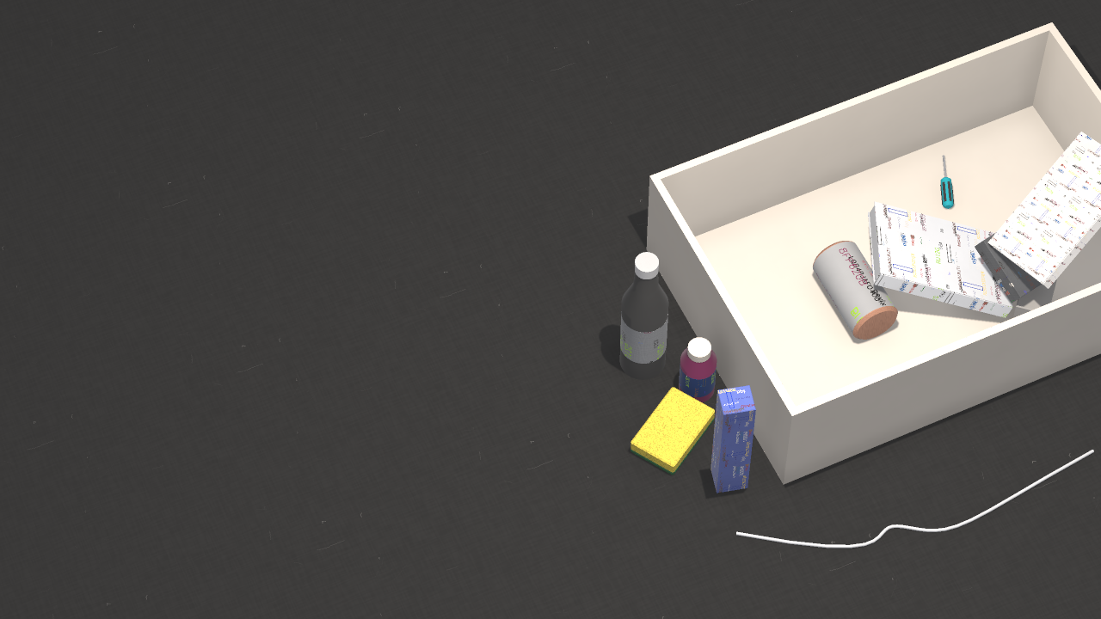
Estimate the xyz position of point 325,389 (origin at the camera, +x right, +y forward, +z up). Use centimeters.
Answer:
(-29.3, 383.2, -10.5)

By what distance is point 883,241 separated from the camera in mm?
3844

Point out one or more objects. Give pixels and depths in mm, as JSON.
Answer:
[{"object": "book", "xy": [1055, 214], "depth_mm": 3752}, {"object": "box", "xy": [733, 438], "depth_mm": 3636}]

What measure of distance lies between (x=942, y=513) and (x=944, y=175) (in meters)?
0.52

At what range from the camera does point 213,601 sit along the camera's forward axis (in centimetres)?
366.4

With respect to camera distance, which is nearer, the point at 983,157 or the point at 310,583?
the point at 310,583

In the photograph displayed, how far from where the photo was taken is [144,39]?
4.15 meters

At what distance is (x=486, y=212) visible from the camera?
156.86 inches

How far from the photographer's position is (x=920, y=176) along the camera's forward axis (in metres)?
4.01

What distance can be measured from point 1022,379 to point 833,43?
0.61m

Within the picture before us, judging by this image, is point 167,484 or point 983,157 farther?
point 983,157

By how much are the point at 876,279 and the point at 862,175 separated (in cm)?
24.6

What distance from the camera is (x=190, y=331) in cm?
388.2

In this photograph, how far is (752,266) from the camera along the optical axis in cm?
393.2

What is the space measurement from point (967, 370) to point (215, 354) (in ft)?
3.21

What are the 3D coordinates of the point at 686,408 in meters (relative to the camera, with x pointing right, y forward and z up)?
(0.175, 3.786, -0.128)

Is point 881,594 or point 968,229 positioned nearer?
point 881,594

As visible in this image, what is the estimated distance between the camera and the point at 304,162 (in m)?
4.03
